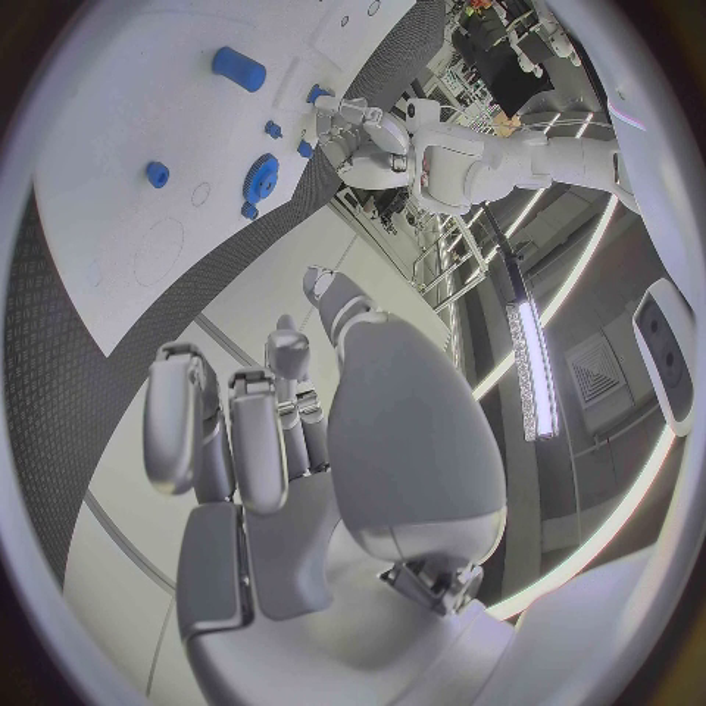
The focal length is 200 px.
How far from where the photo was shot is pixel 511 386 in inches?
73.13

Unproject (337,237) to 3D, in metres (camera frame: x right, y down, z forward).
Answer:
(-0.064, -0.671, 1.338)

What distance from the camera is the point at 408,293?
134.0 centimetres

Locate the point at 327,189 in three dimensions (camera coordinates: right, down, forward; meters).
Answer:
(-0.064, -0.442, 0.577)

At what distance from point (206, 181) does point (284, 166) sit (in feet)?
0.555

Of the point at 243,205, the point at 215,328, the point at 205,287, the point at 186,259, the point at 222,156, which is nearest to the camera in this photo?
the point at 222,156

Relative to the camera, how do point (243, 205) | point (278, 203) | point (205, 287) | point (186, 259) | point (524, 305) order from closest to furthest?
point (186, 259), point (243, 205), point (205, 287), point (278, 203), point (524, 305)

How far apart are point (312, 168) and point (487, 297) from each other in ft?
9.627

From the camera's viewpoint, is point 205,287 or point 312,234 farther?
point 312,234

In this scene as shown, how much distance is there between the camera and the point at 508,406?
6.101 ft

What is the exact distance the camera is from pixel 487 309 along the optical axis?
2.360m

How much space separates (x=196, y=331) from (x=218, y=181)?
82.9 centimetres

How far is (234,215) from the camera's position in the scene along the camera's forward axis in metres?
0.238

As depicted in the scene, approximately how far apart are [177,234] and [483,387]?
73.90 inches

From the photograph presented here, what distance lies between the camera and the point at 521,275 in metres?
0.543

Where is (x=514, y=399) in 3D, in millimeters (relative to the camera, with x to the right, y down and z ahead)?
(1932, 420, 1791)

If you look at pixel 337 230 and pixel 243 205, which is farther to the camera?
pixel 337 230

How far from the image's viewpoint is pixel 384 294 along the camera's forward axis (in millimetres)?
1350

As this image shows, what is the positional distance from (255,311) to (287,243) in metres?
0.411

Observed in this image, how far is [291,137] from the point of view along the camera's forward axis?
221mm

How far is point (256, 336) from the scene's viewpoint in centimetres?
96.9

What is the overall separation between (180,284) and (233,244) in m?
0.122
